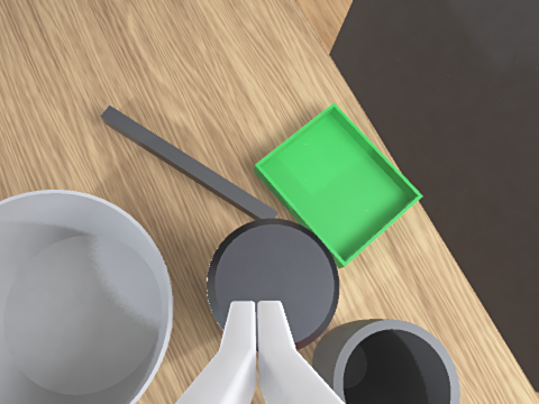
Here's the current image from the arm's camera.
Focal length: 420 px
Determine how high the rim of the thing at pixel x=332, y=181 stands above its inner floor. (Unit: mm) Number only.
13
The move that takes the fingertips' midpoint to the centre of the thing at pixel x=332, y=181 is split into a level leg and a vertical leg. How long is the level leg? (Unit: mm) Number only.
129
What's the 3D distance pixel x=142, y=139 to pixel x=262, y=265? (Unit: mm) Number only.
172
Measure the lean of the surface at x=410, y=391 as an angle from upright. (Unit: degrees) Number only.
4
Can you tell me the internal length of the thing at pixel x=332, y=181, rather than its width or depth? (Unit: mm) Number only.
99
